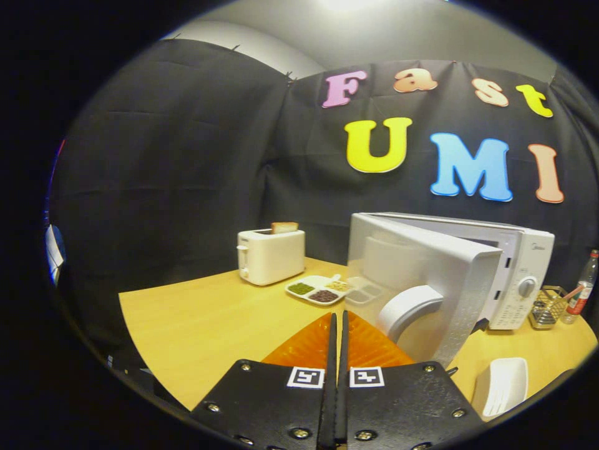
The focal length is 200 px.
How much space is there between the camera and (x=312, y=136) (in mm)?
990

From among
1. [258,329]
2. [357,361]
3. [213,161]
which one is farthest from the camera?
[213,161]

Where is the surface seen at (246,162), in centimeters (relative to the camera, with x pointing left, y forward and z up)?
(29.9, 104.1, 38.3)

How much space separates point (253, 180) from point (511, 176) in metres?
1.22

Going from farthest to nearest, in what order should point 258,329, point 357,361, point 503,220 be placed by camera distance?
point 503,220, point 258,329, point 357,361

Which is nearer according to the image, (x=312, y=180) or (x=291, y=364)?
(x=291, y=364)

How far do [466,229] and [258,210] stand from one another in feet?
3.35

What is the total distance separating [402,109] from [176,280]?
54.20 inches

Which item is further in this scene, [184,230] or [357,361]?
[184,230]

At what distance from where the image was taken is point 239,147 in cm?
99.6

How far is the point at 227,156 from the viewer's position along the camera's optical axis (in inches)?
37.85

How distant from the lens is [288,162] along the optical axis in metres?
1.05

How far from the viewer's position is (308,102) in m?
1.02

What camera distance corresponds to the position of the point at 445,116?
587 millimetres

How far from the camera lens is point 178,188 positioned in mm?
801

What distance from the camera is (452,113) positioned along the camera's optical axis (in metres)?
0.57

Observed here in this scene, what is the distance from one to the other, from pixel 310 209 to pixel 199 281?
62.1 cm

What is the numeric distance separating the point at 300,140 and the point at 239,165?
1.154ft

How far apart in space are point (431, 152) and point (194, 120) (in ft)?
3.51

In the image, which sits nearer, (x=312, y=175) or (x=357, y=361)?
(x=357, y=361)

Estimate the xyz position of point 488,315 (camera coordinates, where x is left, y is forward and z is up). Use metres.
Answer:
(-0.325, 0.211, -0.190)

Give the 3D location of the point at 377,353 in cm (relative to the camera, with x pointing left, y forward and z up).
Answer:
(-3.6, 8.0, -7.7)

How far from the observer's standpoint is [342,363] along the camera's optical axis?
7.4 centimetres
